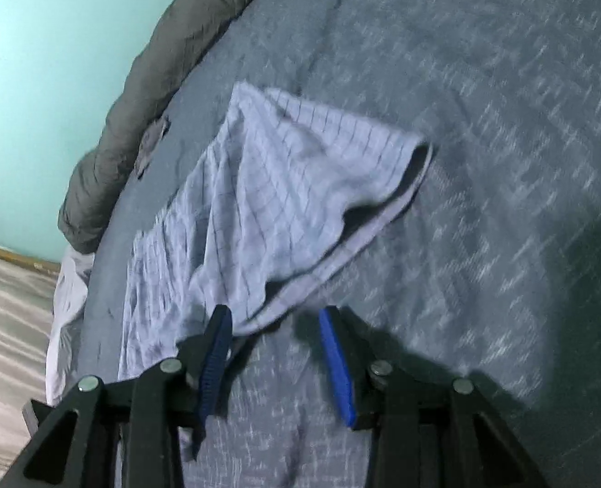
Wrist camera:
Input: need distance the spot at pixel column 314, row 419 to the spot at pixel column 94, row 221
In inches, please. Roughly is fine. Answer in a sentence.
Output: distance from the spot at pixel column 314, row 419 to the spot at pixel column 94, row 221 is roughly 44 inches
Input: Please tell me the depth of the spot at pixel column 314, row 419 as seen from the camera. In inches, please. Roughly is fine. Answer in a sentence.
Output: The range from the camera to the spot at pixel column 314, row 419 is 4 inches.
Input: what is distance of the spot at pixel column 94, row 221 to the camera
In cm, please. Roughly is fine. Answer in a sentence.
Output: Along the camera's viewing axis, the spot at pixel column 94, row 221 is 87 centimeters out.
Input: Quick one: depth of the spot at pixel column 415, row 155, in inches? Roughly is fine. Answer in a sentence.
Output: The spot at pixel column 415, row 155 lies at roughly 4 inches from the camera.
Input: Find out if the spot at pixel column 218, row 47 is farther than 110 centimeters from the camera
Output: No
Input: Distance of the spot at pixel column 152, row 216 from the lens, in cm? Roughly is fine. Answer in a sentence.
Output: The distance from the camera to the spot at pixel column 152, row 216 is 43 centimeters.
